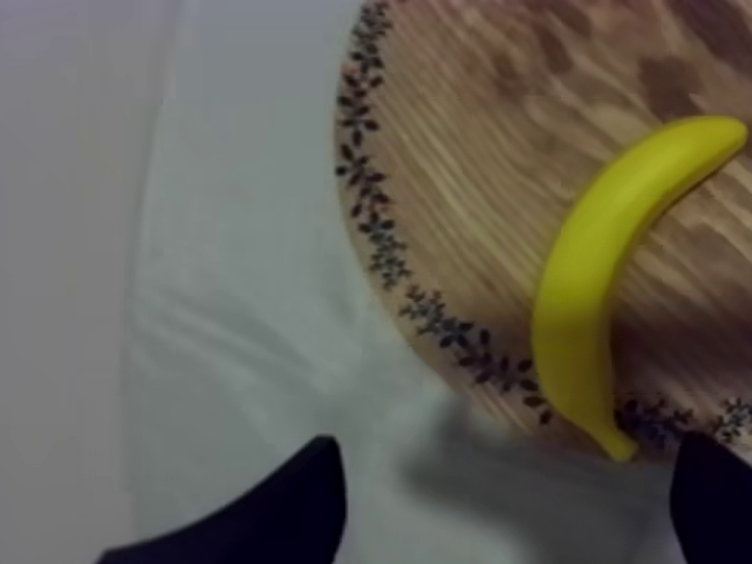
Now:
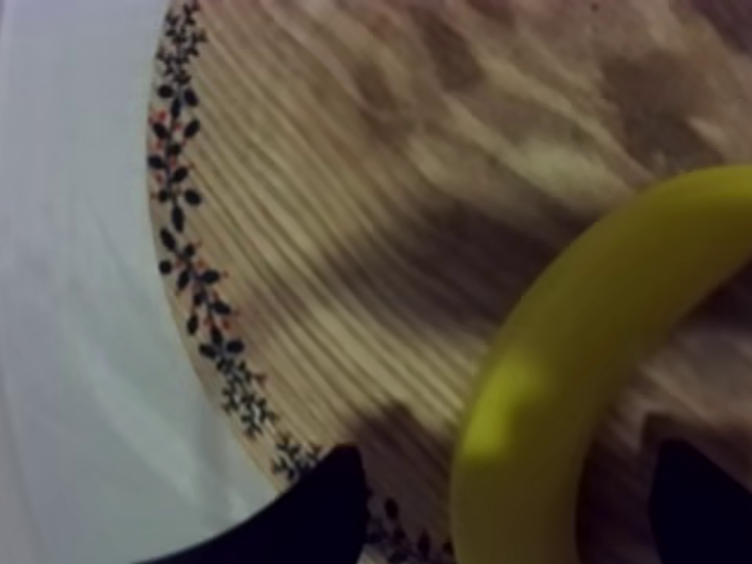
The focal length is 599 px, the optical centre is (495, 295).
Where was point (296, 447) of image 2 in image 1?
[422, 295]
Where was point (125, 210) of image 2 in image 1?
[306, 135]
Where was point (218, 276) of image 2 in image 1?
[382, 177]
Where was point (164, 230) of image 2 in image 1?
[344, 145]
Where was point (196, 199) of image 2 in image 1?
[374, 126]
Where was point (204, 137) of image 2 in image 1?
[384, 88]
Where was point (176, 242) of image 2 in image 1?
[353, 154]
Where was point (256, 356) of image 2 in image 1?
[402, 231]
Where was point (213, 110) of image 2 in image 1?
[393, 71]
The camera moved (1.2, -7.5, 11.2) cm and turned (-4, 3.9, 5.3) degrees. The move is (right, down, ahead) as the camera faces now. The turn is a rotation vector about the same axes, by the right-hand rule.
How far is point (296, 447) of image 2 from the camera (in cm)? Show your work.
Match in image 1: (422, 295)
Lens distortion: too large to triangulate
Depth by eye ≈ 21.3 cm
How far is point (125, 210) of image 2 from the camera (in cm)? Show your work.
Match in image 1: (306, 135)
Lens distortion: too large to triangulate
Depth by eye ≈ 22.6 cm
